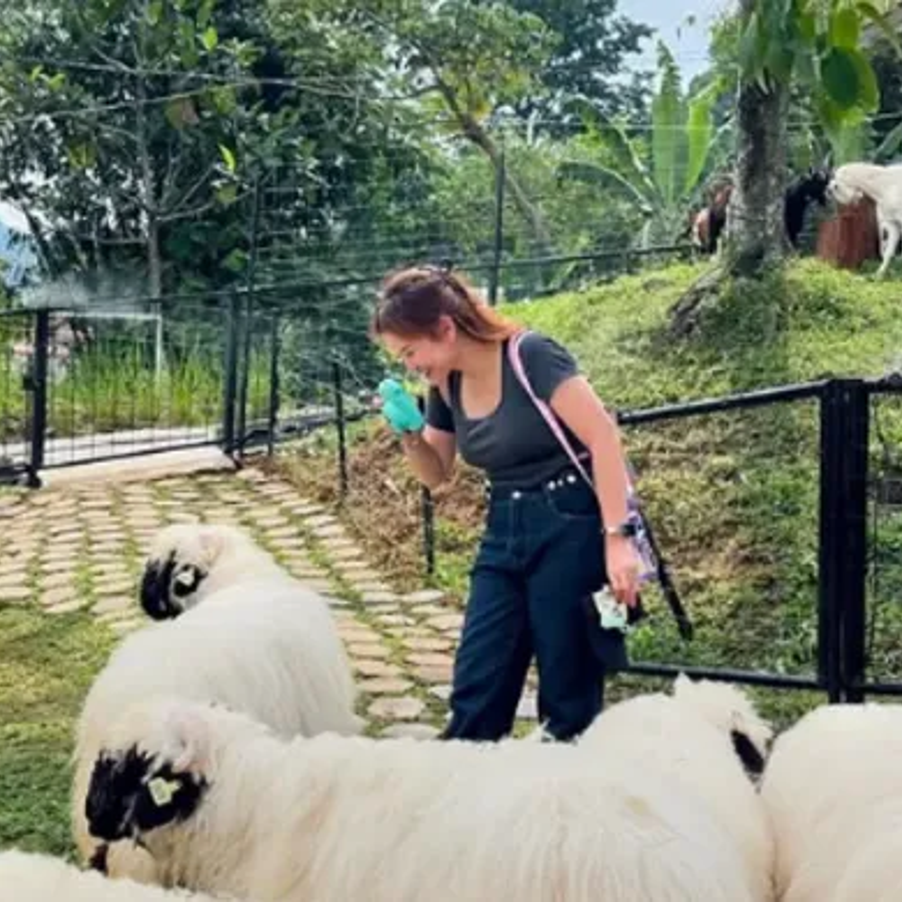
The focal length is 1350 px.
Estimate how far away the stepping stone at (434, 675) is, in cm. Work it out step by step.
Endpoints: (412, 673), (451, 675)
True span: about 15.5 cm
Span in pixels = sqrt((451 - 412)^2 + (675 - 673)^2) = 39 px
Depth = focal length * true span / span in pixels = 1350 * 15.5 / 39 = 536.5 cm
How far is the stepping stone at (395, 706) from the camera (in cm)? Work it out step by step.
Endpoints: (367, 707), (425, 707)
True span: about 20.9 cm
Span in pixels = 425 - 367 = 58 px
Depth = focal length * true span / span in pixels = 1350 * 20.9 / 58 = 486.5 cm
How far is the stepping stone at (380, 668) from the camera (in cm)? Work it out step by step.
Endpoints: (353, 667), (401, 667)
True span: about 19.0 cm
Span in pixels = 401 - 353 = 48 px
Depth = focal length * true span / span in pixels = 1350 * 19.0 / 48 = 534.4 cm
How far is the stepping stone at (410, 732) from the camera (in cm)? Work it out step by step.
Endpoints: (380, 731), (440, 731)
True span: about 19.9 cm
Span in pixels = 440 - 380 = 60 px
Depth = focal length * true span / span in pixels = 1350 * 19.9 / 60 = 447.7 cm
